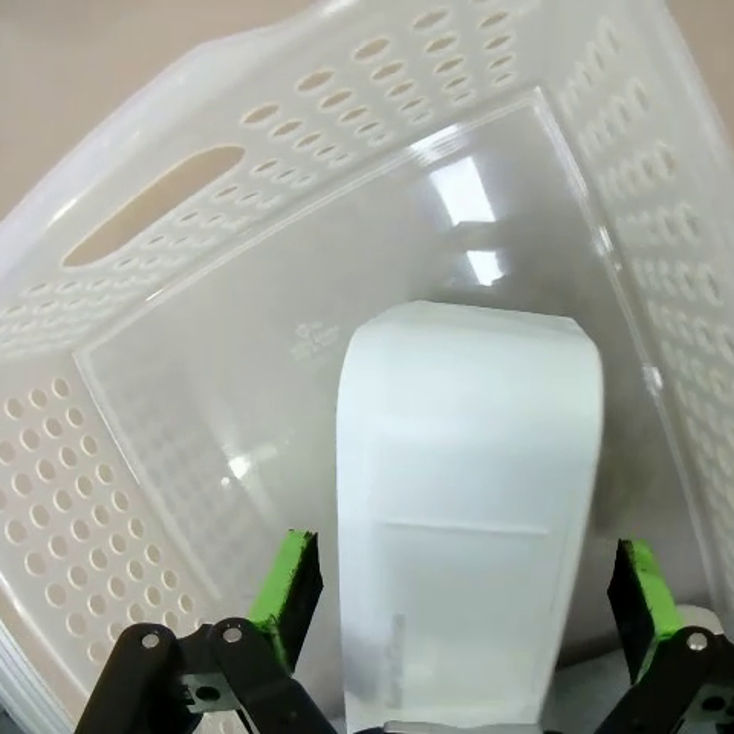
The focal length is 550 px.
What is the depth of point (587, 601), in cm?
18.3
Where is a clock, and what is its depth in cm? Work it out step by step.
Position in the image: (471, 444)
Endpoints: (338, 516), (587, 516)
Apparent span = 587 - 338 = 249 px
Physical span ~ 4.4 cm
Depth = focal length * physical span / apparent span = 550 * 4.4 / 249 = 9.7 cm
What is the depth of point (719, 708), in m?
0.083
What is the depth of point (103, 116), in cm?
15.6
